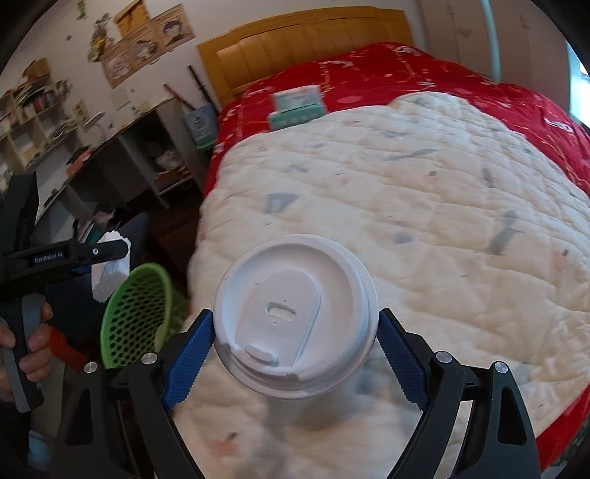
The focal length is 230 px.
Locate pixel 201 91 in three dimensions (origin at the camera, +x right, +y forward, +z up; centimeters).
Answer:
(-75.6, 146.3, 121.7)

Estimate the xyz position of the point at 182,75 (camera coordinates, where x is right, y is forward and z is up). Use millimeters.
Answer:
(-896, 1324, 1339)

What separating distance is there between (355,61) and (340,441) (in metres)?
1.74

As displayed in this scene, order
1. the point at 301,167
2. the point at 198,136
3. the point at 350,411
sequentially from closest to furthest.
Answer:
the point at 350,411 → the point at 301,167 → the point at 198,136

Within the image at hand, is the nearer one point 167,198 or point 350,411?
point 350,411

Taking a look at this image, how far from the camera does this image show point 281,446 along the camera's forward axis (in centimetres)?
11.4

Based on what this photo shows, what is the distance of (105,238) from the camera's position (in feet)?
0.60

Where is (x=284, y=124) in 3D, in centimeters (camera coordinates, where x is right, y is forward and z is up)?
(-3.0, 57.0, 31.4)

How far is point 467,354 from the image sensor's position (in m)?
0.12

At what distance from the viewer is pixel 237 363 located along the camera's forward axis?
93mm

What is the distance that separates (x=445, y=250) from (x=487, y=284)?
56mm

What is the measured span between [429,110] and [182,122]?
66.53 inches

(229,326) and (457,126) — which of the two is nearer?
(229,326)

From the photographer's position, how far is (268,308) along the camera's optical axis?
0.10 metres

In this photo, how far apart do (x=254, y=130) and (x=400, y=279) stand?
0.62 m

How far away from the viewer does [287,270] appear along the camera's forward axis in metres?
0.11

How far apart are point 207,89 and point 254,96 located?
64.0cm

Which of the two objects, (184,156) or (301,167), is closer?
(301,167)

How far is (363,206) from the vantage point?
10.52 inches

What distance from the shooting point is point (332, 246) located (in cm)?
11.5

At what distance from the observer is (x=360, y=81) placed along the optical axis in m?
0.92

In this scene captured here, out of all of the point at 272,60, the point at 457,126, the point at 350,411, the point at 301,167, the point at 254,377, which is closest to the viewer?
the point at 254,377

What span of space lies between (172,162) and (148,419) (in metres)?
1.77
